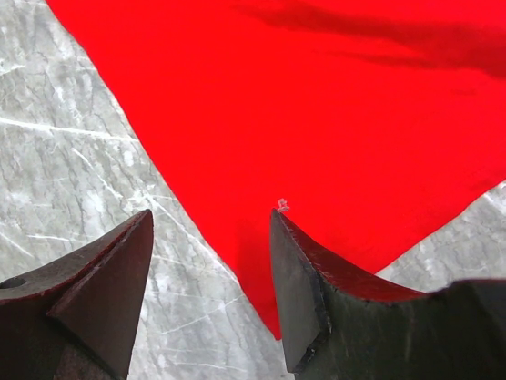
Measured against the claw, the red cloth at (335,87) lies right.
Projected onto the approach axis, the distance from the fingertips to the red cloth comes to 0.096 meters.
